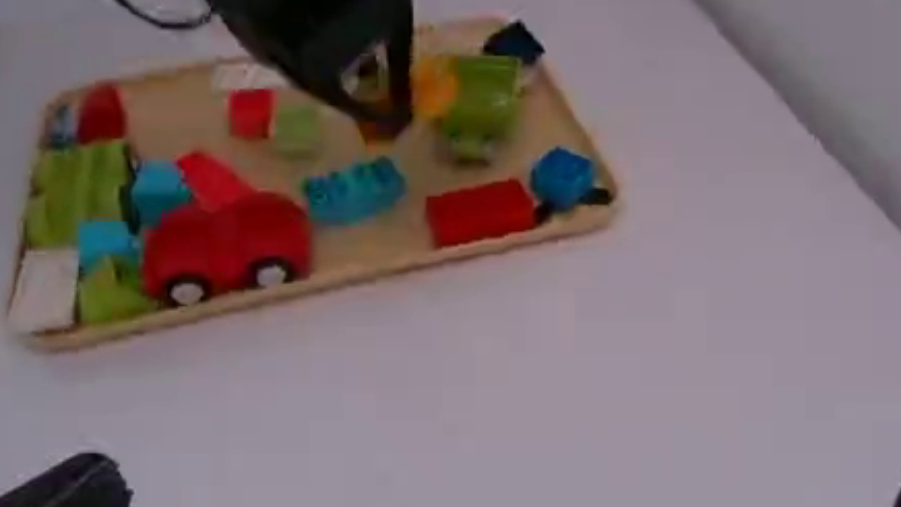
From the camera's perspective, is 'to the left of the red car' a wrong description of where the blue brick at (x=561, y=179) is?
Yes

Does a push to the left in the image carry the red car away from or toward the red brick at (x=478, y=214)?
Away from

